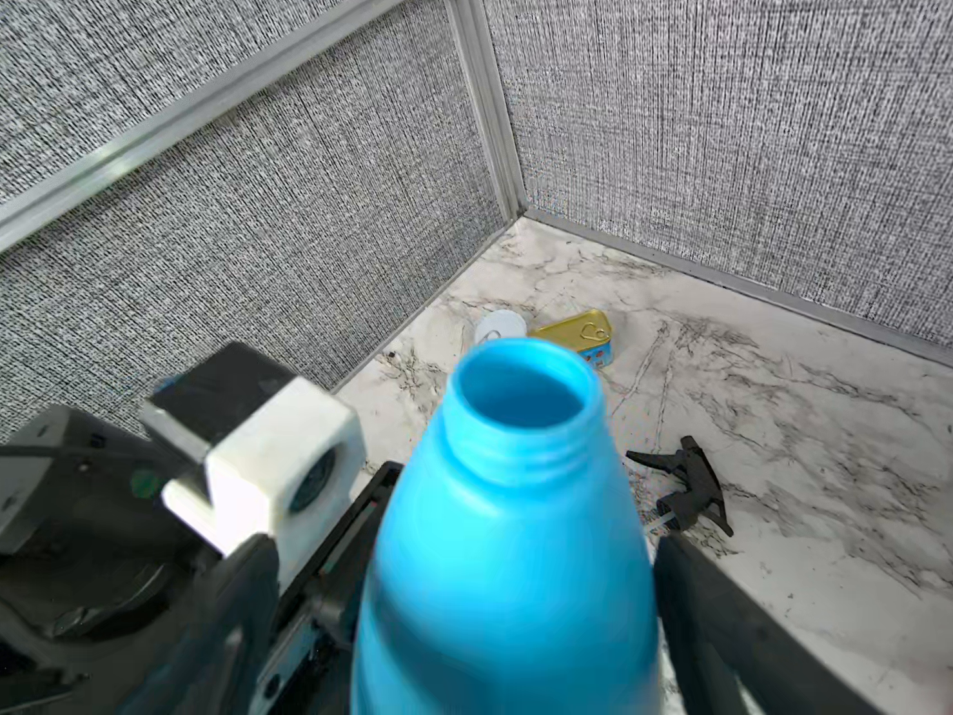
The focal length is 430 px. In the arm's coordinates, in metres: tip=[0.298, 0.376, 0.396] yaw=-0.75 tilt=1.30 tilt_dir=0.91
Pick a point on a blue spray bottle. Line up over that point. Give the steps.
Blue spray bottle: pixel (507, 608)
Spot straight below the gripper: (471, 564)
Offset right in the image: about 0.012 m
Offset up in the image: about -0.013 m
Image right, in the arm's axes = (cos(yaw), sin(yaw)) = (cos(-0.75), sin(-0.75)) = (0.732, -0.682)
Image up, in the arm's axes = (-sin(yaw), cos(yaw)) = (0.682, 0.732)
Move = offset right * image right + offset up * image up = 0.012 * (0.732, -0.682) + (-0.013) * (0.682, 0.732) = (0.000, -0.018) m
Goal = tip + move = (0.298, 0.376) + (0.000, -0.018) = (0.298, 0.358) m
Distance to move = sqrt(0.000^2 + (-0.018)^2) = 0.018 m
Lined up to begin with (within 0.02 m)? 0.018 < 0.02, so yes
